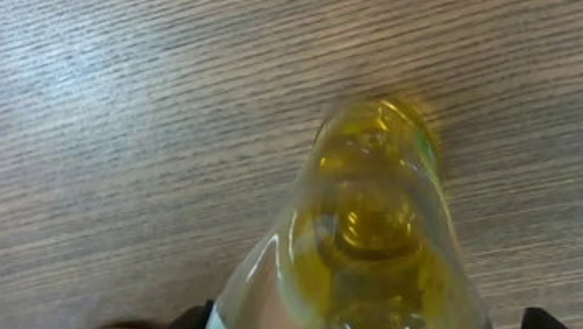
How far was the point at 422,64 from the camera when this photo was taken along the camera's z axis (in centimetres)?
18.3

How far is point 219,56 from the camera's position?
19.6 centimetres

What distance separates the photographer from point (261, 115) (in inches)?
7.85

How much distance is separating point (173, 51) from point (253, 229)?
0.073 meters

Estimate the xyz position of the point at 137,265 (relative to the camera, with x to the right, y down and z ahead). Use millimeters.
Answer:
(-61, 40, 227)

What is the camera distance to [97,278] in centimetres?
23.3

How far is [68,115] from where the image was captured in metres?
0.215

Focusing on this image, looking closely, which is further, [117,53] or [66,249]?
[66,249]

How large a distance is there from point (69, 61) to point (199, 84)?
0.163 ft

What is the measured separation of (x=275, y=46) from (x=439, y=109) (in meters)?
0.063

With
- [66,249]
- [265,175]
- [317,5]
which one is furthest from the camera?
[66,249]

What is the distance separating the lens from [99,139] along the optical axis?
21.5cm

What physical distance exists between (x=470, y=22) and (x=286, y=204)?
9.2 centimetres

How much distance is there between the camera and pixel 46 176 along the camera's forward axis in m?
0.224

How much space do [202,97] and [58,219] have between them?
0.080 m

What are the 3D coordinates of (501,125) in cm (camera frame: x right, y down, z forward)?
(7.6, -1.4, 18.3)

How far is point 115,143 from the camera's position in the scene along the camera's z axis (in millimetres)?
214

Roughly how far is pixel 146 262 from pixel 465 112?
13.9cm

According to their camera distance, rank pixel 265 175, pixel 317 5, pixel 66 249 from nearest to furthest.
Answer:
1. pixel 317 5
2. pixel 265 175
3. pixel 66 249

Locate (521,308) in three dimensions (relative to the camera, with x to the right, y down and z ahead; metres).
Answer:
(0.090, 0.057, 0.201)

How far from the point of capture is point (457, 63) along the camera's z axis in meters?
0.180

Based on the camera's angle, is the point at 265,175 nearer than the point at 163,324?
Yes

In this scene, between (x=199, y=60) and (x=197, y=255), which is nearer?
(x=199, y=60)
